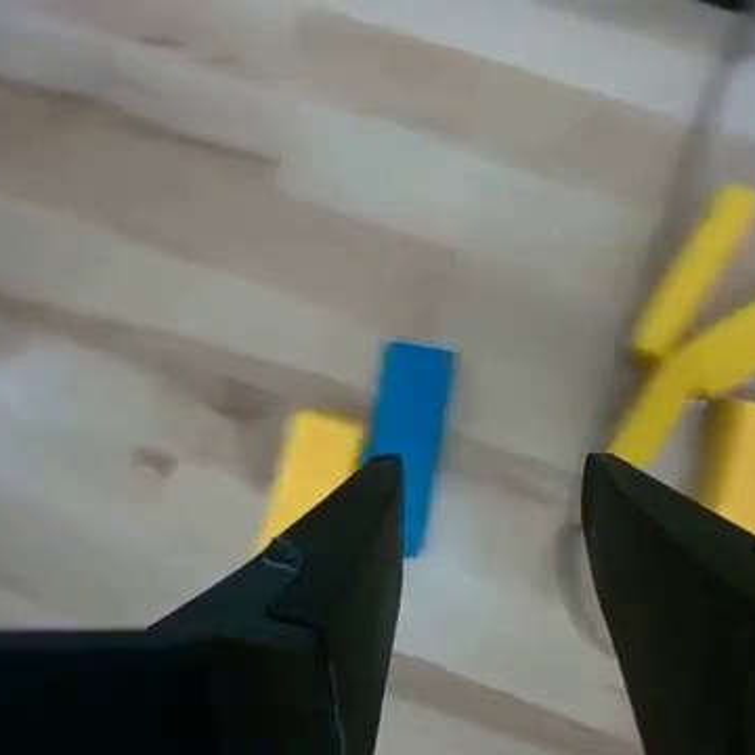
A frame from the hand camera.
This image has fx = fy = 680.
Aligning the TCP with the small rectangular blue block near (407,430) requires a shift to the left.
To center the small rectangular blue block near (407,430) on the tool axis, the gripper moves 27 mm to the left and 70 mm down.
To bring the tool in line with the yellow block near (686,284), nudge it right.
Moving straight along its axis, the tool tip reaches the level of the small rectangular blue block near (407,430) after 168 mm.
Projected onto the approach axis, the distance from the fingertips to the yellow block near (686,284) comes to 171 mm.
